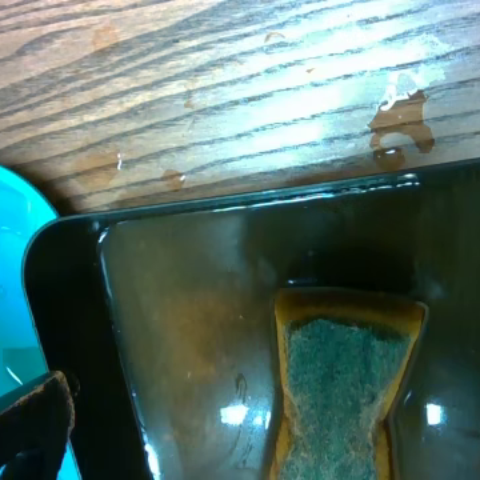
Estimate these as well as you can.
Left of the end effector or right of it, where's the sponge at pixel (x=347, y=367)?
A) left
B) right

B) right

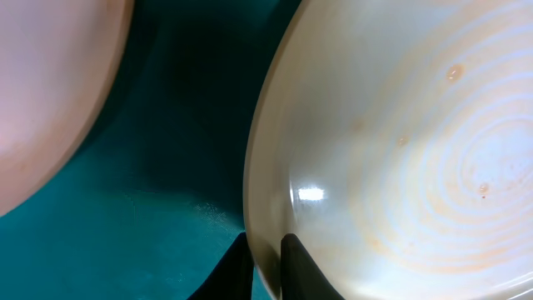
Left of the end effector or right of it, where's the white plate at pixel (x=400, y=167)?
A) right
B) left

A) right

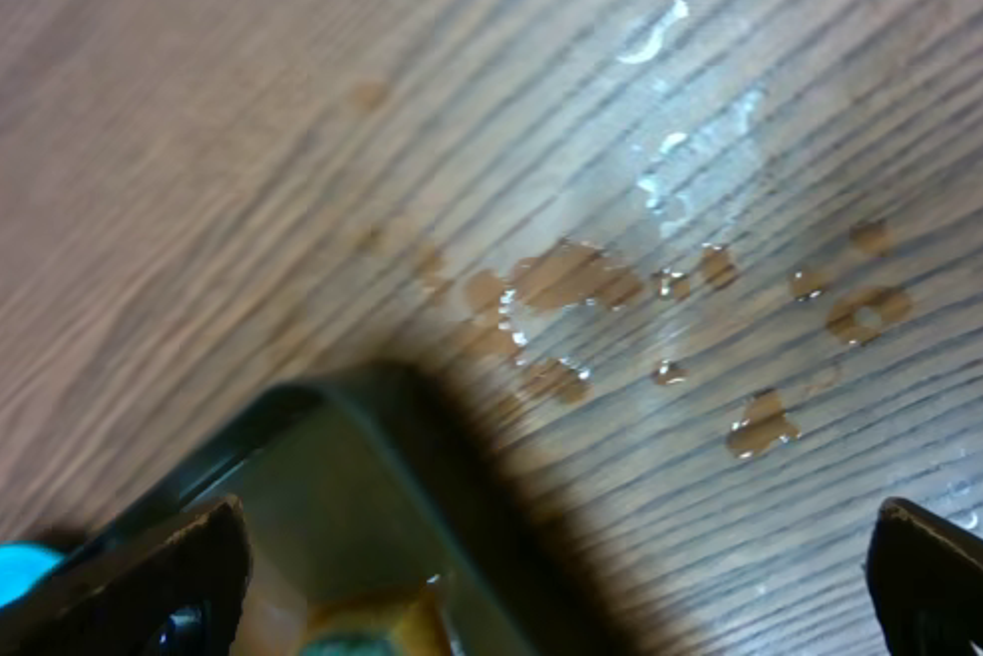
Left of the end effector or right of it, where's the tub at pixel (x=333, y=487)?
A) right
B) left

B) left

